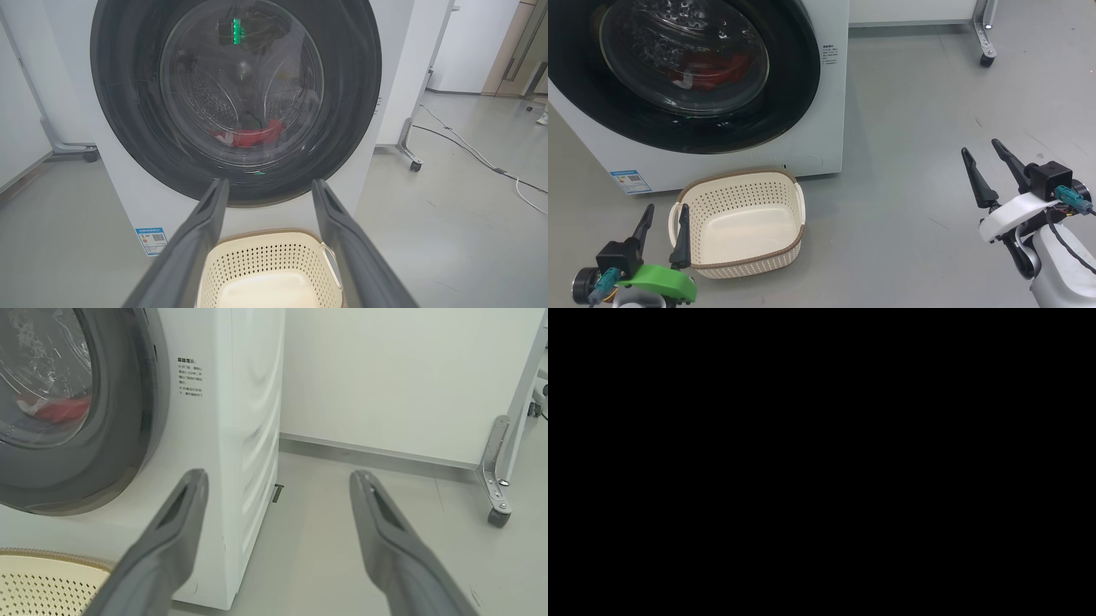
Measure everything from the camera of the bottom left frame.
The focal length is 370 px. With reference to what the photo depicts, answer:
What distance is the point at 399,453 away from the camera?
103.6 cm

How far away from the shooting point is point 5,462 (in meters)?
0.493

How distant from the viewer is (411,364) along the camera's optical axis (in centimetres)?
89.3

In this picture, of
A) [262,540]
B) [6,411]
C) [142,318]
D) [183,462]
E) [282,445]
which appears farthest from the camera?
[282,445]

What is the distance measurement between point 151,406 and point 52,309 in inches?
8.04

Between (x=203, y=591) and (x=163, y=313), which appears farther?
(x=203, y=591)

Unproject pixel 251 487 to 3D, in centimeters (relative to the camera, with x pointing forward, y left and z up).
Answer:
(64.7, 4.1, -4.5)

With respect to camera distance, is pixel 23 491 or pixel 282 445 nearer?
pixel 23 491

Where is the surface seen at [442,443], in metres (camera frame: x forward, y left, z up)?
(0.990, -0.453, 0.049)

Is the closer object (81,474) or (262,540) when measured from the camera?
(81,474)

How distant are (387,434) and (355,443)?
0.091 m

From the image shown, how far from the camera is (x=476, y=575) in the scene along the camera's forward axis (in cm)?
76.0

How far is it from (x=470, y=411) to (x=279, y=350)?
537 millimetres

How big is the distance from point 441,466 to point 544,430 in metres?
0.596

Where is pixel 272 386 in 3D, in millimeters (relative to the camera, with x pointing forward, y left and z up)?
(689, 5, 145)

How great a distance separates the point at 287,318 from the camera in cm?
89.3

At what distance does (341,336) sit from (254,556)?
0.563 m

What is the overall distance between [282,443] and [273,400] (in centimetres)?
45.0

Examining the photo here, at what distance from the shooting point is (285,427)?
106.5cm

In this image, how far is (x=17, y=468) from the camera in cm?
49.0

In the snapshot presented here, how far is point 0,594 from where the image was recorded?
56.9cm

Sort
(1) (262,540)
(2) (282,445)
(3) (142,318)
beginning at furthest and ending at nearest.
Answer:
1. (2) (282,445)
2. (1) (262,540)
3. (3) (142,318)

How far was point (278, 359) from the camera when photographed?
0.721 metres
